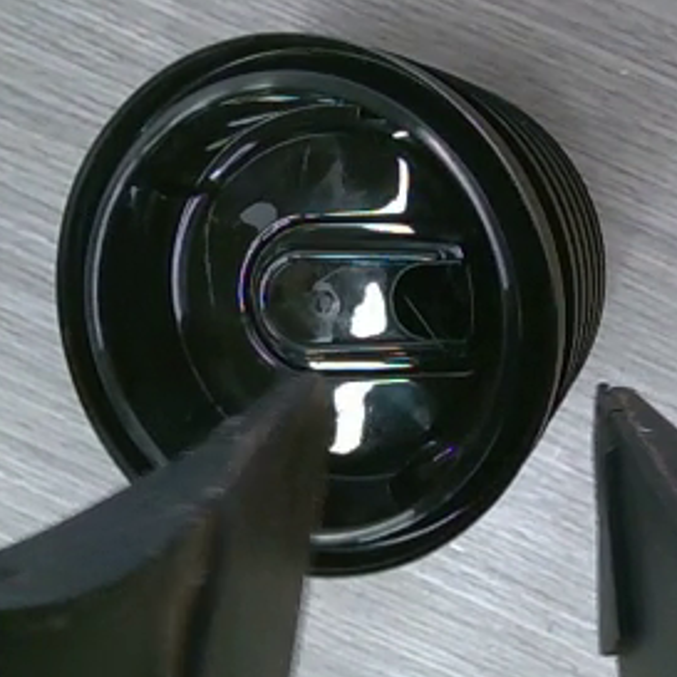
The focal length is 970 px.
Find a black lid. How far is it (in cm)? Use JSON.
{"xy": [301, 204], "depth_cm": 16.4}
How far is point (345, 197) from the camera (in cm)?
16.1
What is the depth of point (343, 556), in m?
0.158
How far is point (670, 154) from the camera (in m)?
0.235
